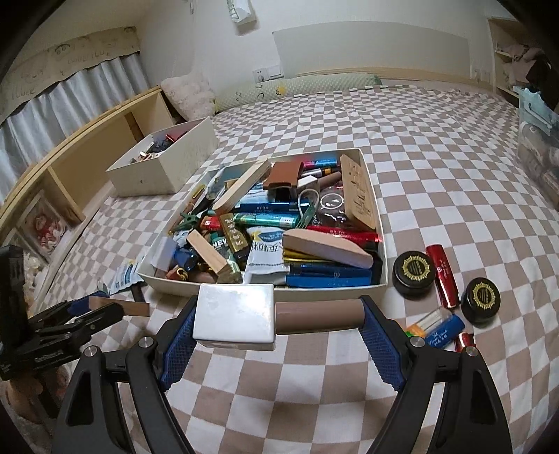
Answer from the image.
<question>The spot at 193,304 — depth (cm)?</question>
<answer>Depth: 9.7 cm.</answer>
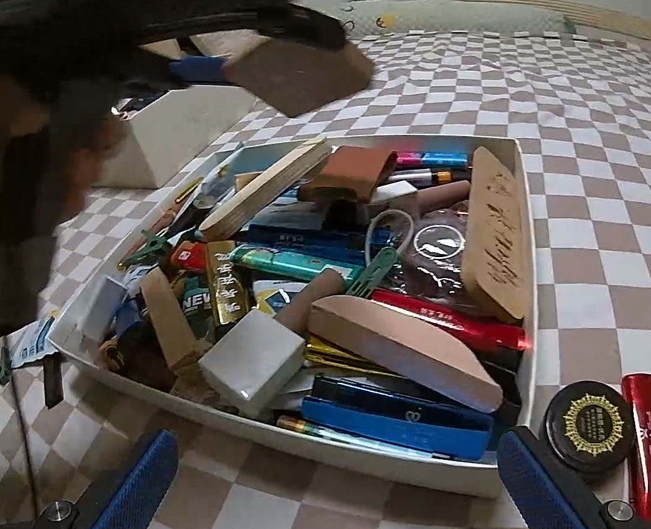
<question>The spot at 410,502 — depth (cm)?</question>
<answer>Depth: 14.5 cm.</answer>
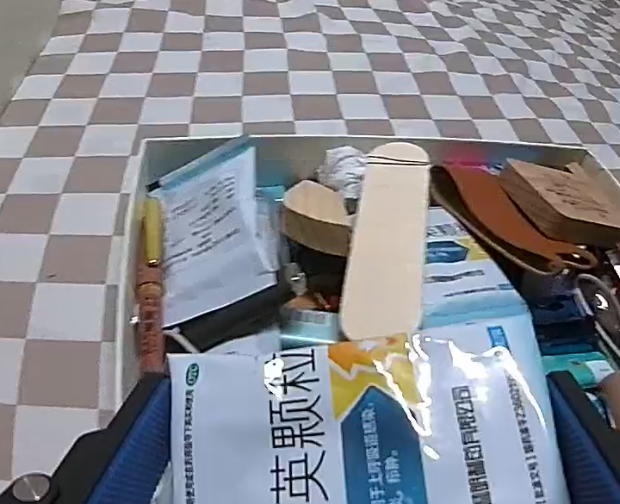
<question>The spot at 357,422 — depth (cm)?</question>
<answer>Depth: 10.0 cm.</answer>
